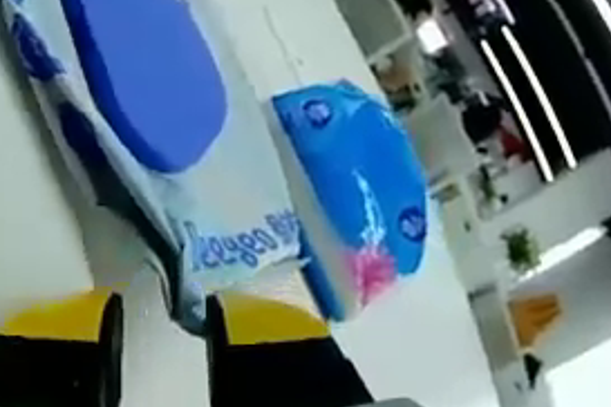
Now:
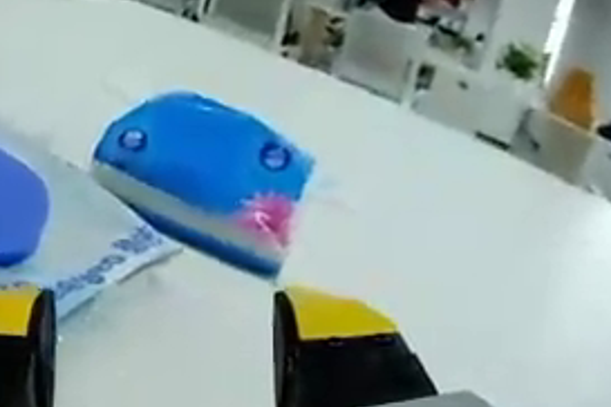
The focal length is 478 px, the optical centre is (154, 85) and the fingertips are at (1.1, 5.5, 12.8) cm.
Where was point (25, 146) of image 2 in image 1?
[219, 39]
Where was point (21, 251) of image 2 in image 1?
[178, 162]
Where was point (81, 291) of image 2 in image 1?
[236, 263]
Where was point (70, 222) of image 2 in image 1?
[230, 161]
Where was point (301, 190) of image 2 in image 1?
[412, 270]
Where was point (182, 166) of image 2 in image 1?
[342, 171]
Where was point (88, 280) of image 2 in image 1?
[239, 253]
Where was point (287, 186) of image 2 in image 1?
[403, 257]
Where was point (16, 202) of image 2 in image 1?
[192, 99]
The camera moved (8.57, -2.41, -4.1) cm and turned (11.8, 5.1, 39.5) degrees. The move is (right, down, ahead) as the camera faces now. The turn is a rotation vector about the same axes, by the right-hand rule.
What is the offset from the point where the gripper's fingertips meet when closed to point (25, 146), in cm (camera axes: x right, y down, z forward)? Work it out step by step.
In image 1: (219, 39)
Lens distortion: small
With the camera's turn undone = (219, 39) rotated by (-11.8, -5.1, -39.5) degrees = (168, 114)
Shift in x = 168 − 25 = 143 px
Pixels from centre = 168 − 154 = 14 px
Depth = (focal length × move right − pixels from centre × move ahead) / shift = (478 × 8.57 − 14 × (-4.1)) / 143 = (4096.46 − (-57.4)) / 143 = 4153.86 / 143 = 29.0 cm
Right of the camera ≈ -8.1 cm
Down from the camera ≈ 3.8 cm
From the fingertips = (right, down, depth) − fingertips = (-8.1, 3.8, 29.0) − (1.1, 5.5, 12.8) = (-9.2, -1.7, 16.2) cm
Between the fingers? no
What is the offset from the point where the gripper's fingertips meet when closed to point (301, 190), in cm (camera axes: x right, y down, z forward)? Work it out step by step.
In image 1: (412, 270)
Lens distortion: too large to triangulate
Estimated depth ≈ 27.5 cm
Right of the camera ≈ 8.9 cm
Down from the camera ≈ 6.3 cm
From the fingertips = (right, down, depth) − fingertips = (8.9, 6.3, 27.5) − (1.1, 5.5, 12.8) = (7.8, 0.8, 14.7) cm
Between the fingers? no
